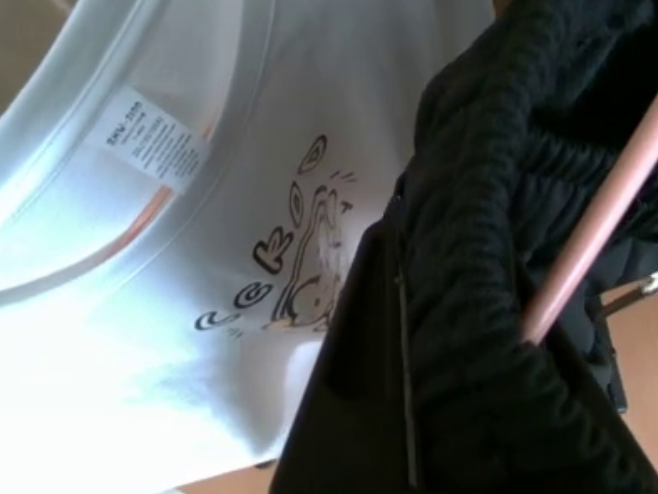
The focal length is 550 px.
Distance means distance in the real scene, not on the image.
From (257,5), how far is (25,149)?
0.349 feet

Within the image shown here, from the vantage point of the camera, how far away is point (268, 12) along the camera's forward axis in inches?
9.56

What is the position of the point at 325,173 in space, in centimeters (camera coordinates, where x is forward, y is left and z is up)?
(42.9, 0.2, 5.7)

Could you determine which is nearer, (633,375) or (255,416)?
(255,416)

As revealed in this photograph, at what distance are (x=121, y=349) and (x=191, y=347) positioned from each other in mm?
75

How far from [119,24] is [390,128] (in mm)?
258

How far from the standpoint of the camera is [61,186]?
0.685ft

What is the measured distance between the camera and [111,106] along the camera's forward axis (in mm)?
206

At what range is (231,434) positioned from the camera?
1.590 ft

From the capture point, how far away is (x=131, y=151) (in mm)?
219

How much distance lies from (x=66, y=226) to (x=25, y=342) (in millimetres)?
57

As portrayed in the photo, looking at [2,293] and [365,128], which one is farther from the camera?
[365,128]

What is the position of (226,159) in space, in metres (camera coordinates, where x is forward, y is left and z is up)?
(0.271, 0.049, 0.042)

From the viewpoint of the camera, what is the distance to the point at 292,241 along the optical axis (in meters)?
0.394

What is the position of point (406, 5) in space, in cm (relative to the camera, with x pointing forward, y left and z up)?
(33.3, -4.8, 14.9)

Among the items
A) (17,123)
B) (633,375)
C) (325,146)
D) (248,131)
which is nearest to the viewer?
(17,123)

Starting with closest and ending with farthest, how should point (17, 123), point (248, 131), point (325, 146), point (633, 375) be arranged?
1. point (17, 123)
2. point (248, 131)
3. point (325, 146)
4. point (633, 375)

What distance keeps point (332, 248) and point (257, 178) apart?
0.209m

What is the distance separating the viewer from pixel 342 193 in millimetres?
517

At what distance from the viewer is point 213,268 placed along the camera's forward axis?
0.328 metres

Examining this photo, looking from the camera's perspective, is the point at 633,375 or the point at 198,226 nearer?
the point at 198,226

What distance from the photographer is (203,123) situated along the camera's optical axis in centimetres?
24.0
